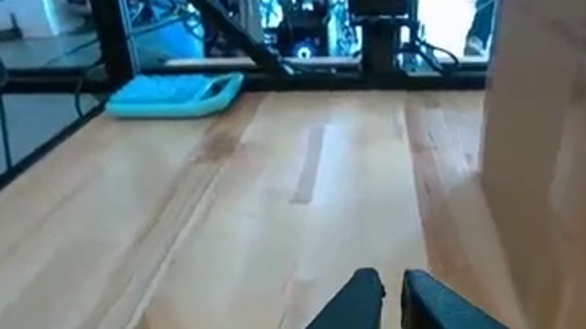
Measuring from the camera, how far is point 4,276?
0.39 m

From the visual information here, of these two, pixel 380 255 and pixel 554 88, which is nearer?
pixel 554 88

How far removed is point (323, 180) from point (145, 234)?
0.542ft

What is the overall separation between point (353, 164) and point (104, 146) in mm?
280

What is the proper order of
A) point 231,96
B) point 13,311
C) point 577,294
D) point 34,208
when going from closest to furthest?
point 577,294, point 13,311, point 34,208, point 231,96

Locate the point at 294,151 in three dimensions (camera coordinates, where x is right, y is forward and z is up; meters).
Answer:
(0.004, 0.562, 0.013)

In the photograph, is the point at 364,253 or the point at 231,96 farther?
the point at 231,96

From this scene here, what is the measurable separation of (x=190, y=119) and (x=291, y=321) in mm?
411

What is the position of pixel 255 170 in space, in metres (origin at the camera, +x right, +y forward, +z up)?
(-0.035, 0.525, -0.007)

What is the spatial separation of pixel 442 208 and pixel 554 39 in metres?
0.20

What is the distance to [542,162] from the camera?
0.921 feet

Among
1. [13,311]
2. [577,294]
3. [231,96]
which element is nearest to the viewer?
[577,294]

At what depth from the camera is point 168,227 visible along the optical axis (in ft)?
1.43

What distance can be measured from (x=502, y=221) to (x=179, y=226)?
254 mm

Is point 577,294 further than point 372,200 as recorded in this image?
No

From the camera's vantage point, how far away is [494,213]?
0.40 metres

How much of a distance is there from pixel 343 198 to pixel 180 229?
0.453 feet

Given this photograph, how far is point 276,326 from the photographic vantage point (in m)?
0.32

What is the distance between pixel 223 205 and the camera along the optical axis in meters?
0.47

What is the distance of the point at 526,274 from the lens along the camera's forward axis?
30.4 cm

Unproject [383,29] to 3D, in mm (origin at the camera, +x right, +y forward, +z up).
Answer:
(123, 708, 179)

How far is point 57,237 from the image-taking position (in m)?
0.43

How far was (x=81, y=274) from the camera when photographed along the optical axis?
1.259 feet
